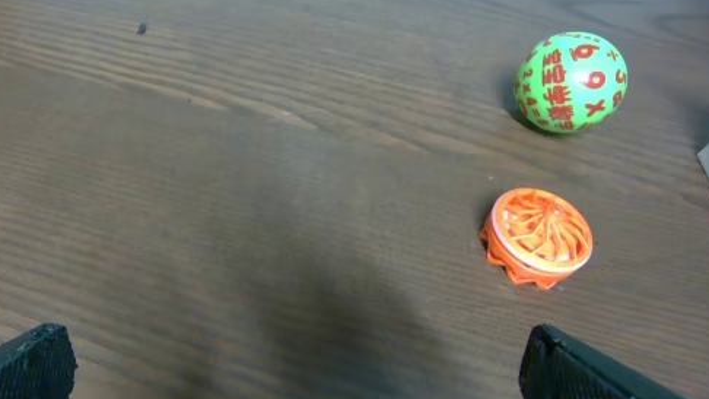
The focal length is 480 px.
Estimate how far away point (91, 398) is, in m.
0.20
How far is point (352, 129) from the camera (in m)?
0.32
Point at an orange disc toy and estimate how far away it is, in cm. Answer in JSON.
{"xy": [537, 236], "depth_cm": 24.2}
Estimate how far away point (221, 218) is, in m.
0.26
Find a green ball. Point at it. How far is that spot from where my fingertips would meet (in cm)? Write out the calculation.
Where the fingertips would meet: pixel (285, 352), depth ≈ 9.5 cm
Green ball: pixel (569, 86), depth ≈ 29.1 cm
Ahead = object depth - fingertip depth = 29.1 - 9.5 = 19.6 cm
Right of the fingertips ≈ 17.4 cm
Down from the fingertips ≈ -9.4 cm
Straight-line distance = √(ahead² + right² + down²) = √(19.6² + 17.4² + (-9.4)²) = 27.8 cm
